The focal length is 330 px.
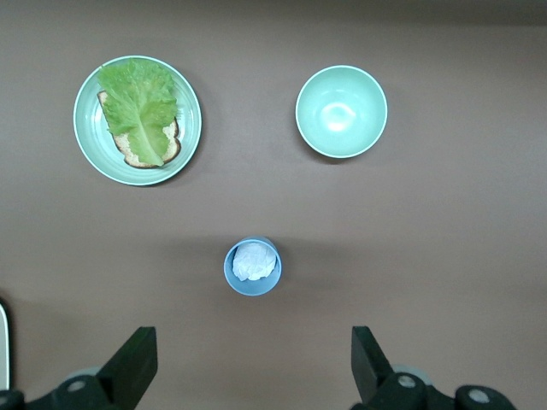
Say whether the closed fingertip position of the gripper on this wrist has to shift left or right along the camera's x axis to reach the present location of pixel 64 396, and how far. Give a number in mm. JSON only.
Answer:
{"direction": "left", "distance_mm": 53}

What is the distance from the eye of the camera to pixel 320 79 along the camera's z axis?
49.5cm

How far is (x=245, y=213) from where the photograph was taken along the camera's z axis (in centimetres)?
55.1

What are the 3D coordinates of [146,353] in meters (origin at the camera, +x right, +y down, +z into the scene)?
(-0.055, 0.061, 0.139)

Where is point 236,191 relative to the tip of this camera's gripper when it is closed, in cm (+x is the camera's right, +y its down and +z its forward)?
(-5.5, -9.0, 38.4)

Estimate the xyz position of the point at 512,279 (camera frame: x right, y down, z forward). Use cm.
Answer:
(40.6, 12.2, 56.4)

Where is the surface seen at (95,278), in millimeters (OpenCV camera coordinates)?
(-307, 119, 558)

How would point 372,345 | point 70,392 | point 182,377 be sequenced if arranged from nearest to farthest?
point 70,392 < point 372,345 < point 182,377

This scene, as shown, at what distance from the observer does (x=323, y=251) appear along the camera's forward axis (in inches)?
21.94

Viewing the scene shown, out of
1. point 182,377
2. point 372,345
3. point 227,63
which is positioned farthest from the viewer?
point 182,377

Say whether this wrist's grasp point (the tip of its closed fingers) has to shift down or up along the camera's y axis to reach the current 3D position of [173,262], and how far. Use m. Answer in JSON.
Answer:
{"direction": "down", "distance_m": 0.029}

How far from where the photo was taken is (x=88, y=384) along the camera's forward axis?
0.10 meters

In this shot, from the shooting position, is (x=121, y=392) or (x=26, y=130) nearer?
(x=121, y=392)

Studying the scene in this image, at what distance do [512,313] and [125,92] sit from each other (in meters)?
0.73

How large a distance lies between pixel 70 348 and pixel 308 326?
41.4 centimetres

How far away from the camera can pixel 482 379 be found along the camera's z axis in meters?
0.58

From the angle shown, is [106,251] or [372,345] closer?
[372,345]

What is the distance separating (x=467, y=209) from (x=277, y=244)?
12.76 inches

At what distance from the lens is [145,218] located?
1.805 ft

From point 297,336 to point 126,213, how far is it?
356mm

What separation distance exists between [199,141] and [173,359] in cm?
37.6

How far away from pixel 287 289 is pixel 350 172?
0.22 metres

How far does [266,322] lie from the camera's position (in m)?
0.57

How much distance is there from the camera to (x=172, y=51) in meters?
0.53

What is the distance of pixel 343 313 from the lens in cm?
56.6

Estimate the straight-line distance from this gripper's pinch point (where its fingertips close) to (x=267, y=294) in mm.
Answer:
409

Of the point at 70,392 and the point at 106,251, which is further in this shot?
the point at 106,251
